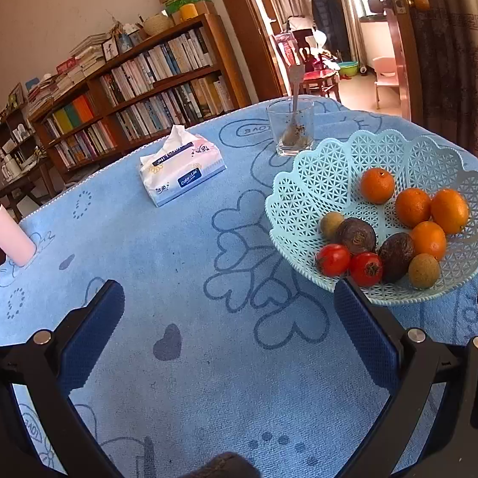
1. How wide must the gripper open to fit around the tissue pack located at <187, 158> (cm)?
approximately 12.2 cm
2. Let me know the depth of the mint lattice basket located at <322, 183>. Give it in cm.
approximately 27.8 cm
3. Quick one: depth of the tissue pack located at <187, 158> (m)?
approximately 0.391 m
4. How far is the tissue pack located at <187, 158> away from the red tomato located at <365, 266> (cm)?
approximately 29.7 cm
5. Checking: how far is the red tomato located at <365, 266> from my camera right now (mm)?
approximately 173 mm
